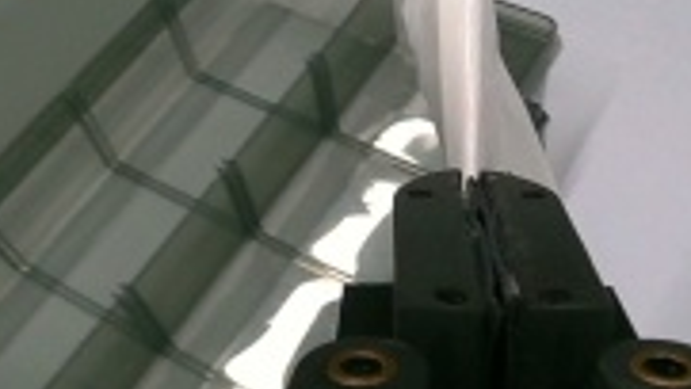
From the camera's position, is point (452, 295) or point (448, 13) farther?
point (448, 13)

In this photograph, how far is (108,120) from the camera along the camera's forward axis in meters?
0.298

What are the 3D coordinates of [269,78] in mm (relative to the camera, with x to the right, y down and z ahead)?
(-28, -44, 322)

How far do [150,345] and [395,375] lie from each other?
19.2 centimetres

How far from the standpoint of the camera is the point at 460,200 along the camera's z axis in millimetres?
114

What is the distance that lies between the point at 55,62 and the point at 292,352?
152mm

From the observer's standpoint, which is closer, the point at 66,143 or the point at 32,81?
the point at 66,143

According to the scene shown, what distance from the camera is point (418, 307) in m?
0.084

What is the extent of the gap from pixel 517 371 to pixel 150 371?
0.641 ft

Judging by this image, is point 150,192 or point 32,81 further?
point 32,81

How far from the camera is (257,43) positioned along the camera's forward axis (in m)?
0.333

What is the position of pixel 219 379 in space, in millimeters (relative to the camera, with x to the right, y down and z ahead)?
(-38, 57, 255)

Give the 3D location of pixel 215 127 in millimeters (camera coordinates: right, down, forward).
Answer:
(-47, -24, 311)

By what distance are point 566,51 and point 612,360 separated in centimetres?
25.8

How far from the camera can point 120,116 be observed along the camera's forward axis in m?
0.302

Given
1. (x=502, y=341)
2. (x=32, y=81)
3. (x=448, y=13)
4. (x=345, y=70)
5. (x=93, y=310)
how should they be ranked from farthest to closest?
(x=32, y=81), (x=345, y=70), (x=93, y=310), (x=448, y=13), (x=502, y=341)

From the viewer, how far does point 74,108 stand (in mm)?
283

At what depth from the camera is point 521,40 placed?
0.276 metres

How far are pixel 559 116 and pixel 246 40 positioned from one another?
12.6 cm

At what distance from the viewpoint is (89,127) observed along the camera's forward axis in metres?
0.291

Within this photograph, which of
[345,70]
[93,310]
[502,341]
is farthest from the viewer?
[345,70]

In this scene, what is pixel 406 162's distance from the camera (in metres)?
0.294

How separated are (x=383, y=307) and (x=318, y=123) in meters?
0.204
